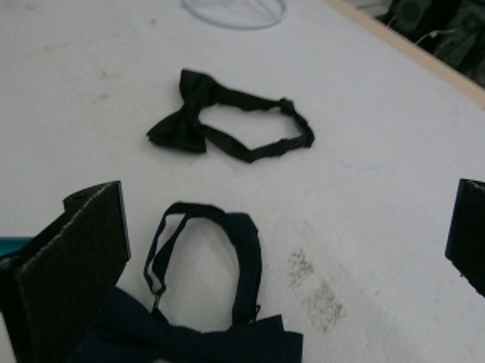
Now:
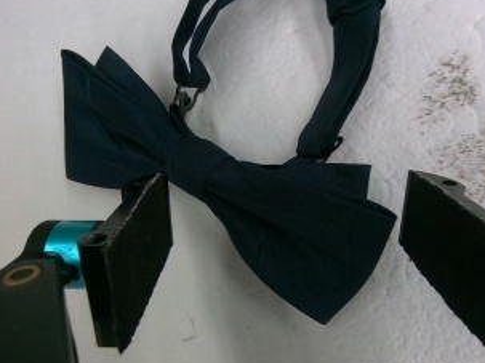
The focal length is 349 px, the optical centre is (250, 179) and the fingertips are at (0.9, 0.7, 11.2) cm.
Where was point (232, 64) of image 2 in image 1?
[176, 275]
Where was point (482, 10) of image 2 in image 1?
[300, 226]
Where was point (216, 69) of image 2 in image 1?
[167, 280]
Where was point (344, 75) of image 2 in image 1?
[248, 271]
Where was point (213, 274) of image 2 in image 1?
out of view
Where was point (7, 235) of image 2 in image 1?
out of view
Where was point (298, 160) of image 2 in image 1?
[238, 324]
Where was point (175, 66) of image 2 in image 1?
[148, 282]
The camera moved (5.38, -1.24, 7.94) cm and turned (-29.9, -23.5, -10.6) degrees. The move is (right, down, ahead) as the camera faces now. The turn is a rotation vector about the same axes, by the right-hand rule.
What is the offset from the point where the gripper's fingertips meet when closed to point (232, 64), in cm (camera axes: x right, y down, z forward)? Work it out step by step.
In image 1: (176, 275)
Lens distortion: small
Without the rotation = (176, 275) rotated by (29.9, 23.5, 10.6) degrees = (325, 85)
Disparity in x = 325 − 232 = 93 px
Pixels from centre = 325 − 250 = 75 px
Depth = (focal length × move right − pixels from centre × move ahead) / disparity = (349 × 5.38 − 75 × 7.94) / 93 = (1877.62 − 595.5) / 93 = 1282.12 / 93 = 13.8 cm
Right of the camera = (x − centre x) × depth / focal length = (232 − 250) × 13.8 / 349 = -0.7 cm
Down from the camera = (y − centre y) × depth / focal length = (64 − 179) × 13.8 / 349 = -4.5 cm
Offset = (right, down, depth) − fingertips = (-0.7, -4.5, 13.8) − (0.9, 0.7, 11.2) = (-1.6, -5.2, 2.6) cm
Between the fingers? no
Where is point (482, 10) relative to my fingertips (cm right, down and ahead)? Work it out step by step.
In image 1: (300, 226)
Lens distortion: small
Without the rotation = (300, 226) rotated by (29.9, 23.5, 10.6) degrees = (485, 54)
Disparity in y = 54 − 10 = 44 px
Pixels from centre = 54 − 179 = -125 px
Depth = (focal length × move down − pixels from centre × move ahead) / disparity = (349 × (-1.24) − (-125) × 7.94) / 44 = (-432.76 − (-992.5)) / 44 = 559.74 / 44 = 12.7 cm
Right of the camera ≈ 8.6 cm
Down from the camera ≈ -6.2 cm
Offset = (right, down, depth) − fingertips = (8.6, -6.2, 12.7) − (0.9, 0.7, 11.2) = (7.7, -6.9, 1.5) cm
Between the fingers? no
